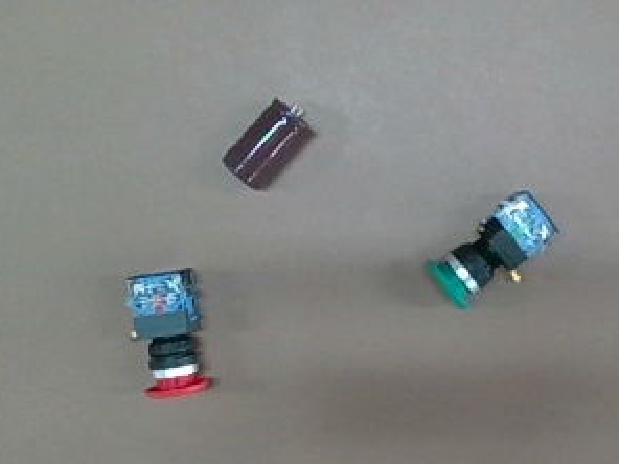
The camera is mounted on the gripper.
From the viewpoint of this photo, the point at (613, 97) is 19.2 inches away.
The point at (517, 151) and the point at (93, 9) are 11.0 inches apart.
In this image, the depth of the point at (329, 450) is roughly 21.1 inches.
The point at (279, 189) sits 20.6 inches from the camera.
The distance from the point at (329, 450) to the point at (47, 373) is 7.6 inches.
